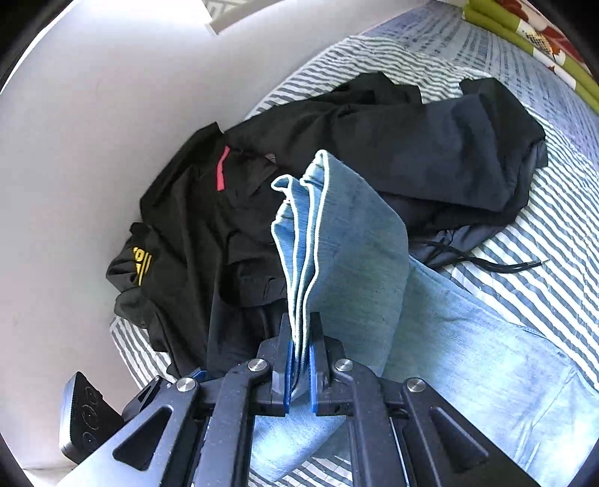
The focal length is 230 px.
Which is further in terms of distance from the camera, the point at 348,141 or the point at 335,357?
the point at 348,141

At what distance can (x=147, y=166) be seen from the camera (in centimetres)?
30.2

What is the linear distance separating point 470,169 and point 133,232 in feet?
1.582

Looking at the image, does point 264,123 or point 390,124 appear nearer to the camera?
point 390,124

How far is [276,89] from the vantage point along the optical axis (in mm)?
374

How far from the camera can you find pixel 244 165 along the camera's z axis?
0.993 feet

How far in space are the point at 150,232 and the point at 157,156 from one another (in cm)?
13.0

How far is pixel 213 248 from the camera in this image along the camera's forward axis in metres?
0.268

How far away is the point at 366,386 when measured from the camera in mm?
63

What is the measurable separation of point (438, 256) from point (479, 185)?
91 mm

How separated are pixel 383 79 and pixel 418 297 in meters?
0.271

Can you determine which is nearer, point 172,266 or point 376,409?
point 376,409

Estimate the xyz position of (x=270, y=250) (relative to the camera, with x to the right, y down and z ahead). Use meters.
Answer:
(-0.029, -0.006, 0.242)

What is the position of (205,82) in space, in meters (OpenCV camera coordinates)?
(-0.162, -0.300, 0.294)

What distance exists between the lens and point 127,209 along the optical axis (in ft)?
1.005

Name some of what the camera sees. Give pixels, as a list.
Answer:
- white wall (94, 112)

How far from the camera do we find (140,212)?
320 millimetres

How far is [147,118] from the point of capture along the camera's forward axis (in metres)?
0.256
